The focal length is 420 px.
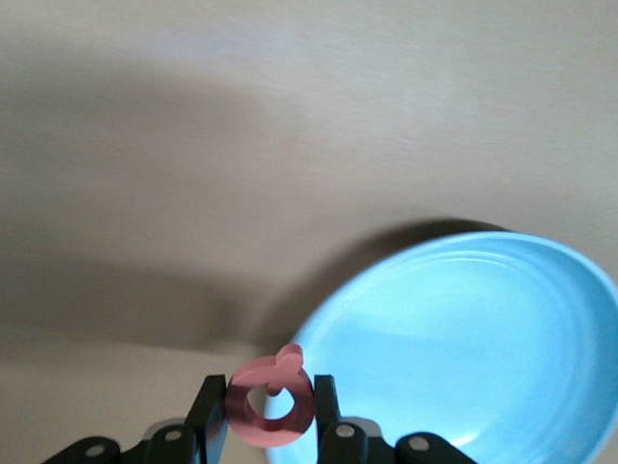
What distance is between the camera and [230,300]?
203 mm

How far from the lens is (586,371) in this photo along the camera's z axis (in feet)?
0.792

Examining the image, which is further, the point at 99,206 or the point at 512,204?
the point at 512,204

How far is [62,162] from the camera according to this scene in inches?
6.77

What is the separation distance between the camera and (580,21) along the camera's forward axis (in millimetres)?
190

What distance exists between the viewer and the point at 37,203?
175mm

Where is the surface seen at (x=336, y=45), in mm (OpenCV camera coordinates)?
(11, -77, 176)

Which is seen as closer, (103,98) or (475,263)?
(103,98)

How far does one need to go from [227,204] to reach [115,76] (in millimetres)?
68

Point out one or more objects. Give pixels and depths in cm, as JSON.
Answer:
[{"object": "blue plate", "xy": [468, 349], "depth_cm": 23.1}]

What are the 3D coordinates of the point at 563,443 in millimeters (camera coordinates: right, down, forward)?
(152, 126, 251)

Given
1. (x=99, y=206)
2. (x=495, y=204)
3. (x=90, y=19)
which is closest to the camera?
(x=90, y=19)

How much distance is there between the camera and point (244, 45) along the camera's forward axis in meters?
0.170

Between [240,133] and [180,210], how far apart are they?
0.043m

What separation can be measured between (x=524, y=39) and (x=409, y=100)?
0.057 metres

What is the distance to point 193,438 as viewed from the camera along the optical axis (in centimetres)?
11.3

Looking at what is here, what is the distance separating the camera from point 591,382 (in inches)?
9.50

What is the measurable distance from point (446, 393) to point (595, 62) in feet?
0.596
